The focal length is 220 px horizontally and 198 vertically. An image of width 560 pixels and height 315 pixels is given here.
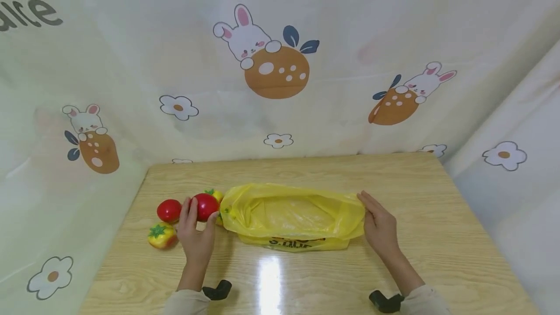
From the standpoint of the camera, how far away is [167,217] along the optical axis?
1.993ft

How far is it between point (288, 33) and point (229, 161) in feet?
1.659

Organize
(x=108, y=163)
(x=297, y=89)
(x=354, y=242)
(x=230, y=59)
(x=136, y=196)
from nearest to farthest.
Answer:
1. (x=230, y=59)
2. (x=297, y=89)
3. (x=354, y=242)
4. (x=108, y=163)
5. (x=136, y=196)

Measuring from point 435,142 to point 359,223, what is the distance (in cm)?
42.4

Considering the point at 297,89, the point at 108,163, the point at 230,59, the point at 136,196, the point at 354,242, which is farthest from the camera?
the point at 136,196

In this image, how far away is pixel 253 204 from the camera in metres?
0.634

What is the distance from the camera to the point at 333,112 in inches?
21.53

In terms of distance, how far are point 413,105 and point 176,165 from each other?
76.1 cm

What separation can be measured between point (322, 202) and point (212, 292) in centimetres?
35.6

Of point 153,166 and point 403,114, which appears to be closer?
point 403,114

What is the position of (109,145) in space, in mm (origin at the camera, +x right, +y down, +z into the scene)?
(-454, -37, 604)

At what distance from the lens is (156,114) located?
54.7 cm

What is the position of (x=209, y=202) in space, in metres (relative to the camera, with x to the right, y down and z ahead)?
(-0.149, 0.120, 0.518)

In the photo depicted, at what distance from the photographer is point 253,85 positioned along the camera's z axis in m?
0.466

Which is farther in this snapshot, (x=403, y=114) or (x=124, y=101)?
(x=403, y=114)

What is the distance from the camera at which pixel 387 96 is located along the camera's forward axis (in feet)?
1.757

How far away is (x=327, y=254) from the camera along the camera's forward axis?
1.763ft

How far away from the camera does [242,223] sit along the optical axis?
1.834 feet

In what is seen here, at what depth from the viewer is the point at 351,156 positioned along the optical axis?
753mm

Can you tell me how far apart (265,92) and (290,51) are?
0.370ft

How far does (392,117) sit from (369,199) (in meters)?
0.272

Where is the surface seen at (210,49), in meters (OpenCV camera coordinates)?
(-0.111, -0.222, 0.396)

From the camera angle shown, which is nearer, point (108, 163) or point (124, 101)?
point (124, 101)
